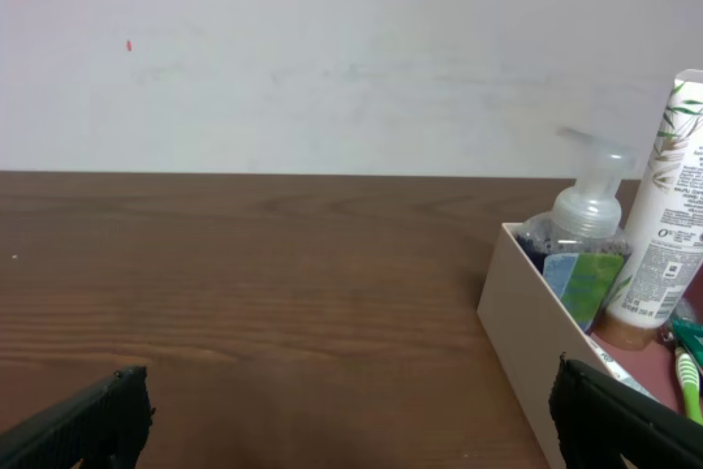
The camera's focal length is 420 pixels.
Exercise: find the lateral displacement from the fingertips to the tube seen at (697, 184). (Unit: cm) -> right: 23.3
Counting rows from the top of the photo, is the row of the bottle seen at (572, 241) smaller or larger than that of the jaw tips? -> smaller
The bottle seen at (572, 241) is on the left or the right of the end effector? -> right
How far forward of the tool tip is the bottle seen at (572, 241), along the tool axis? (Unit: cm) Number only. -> 18.7
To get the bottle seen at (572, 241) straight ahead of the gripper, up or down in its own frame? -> down
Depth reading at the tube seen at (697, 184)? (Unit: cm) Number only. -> 27.5
